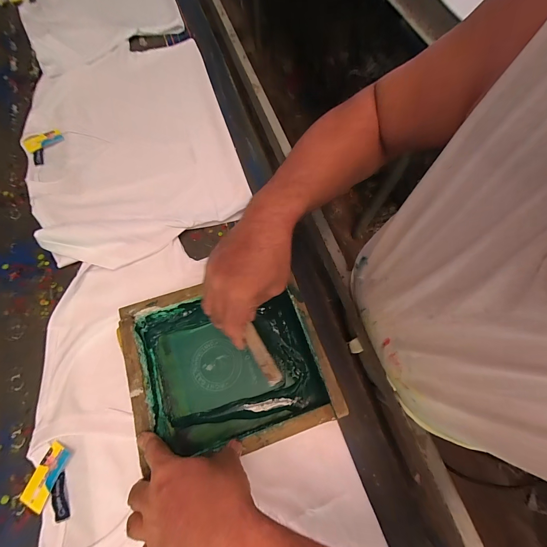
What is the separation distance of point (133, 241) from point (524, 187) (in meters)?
0.484

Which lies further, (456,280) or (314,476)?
(314,476)

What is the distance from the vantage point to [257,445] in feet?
1.156

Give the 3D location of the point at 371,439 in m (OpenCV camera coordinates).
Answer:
(0.137, 0.233, 0.394)

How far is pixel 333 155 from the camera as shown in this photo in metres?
0.326

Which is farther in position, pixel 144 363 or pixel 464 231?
pixel 144 363

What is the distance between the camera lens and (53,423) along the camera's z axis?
0.377 meters

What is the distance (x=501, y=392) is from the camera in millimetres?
232

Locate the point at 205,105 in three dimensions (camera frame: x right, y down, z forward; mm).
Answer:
(-156, -386, 648)

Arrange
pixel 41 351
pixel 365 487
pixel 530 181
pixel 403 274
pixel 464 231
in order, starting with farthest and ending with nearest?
pixel 41 351 > pixel 365 487 > pixel 403 274 > pixel 464 231 > pixel 530 181

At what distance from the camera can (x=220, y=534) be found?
21.6cm

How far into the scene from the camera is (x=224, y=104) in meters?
0.638

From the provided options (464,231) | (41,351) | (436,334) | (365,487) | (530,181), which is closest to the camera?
(530,181)

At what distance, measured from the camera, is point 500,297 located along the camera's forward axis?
0.220 m

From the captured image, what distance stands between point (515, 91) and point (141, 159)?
0.573 metres

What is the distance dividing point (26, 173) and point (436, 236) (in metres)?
0.713

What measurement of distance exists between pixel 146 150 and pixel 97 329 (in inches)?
14.31

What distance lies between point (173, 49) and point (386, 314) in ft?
2.621

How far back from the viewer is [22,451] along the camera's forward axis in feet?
1.242

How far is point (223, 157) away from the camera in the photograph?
0.564 meters

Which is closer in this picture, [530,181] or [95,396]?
[530,181]

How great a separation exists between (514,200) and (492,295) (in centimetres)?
7.3

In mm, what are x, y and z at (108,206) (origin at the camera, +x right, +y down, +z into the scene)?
(-292, -118, 499)
